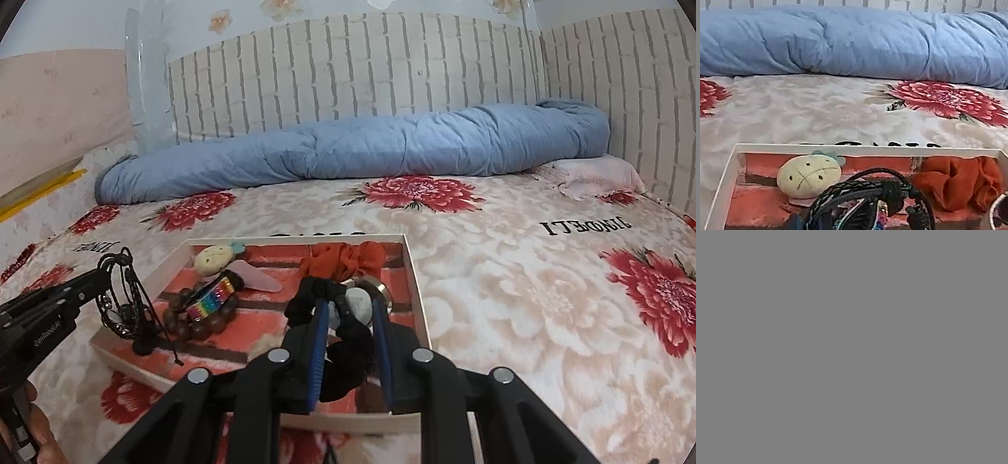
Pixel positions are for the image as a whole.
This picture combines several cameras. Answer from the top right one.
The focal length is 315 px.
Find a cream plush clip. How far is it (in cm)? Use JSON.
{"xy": [809, 174], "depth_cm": 27.7}
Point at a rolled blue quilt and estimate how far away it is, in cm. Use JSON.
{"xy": [809, 47], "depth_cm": 67.5}
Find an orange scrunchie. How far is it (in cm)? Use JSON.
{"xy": [962, 181], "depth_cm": 28.1}
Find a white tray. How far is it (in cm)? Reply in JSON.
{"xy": [708, 229], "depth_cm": 21.8}
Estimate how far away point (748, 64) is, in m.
0.680
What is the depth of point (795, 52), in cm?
67.8
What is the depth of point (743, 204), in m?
0.292
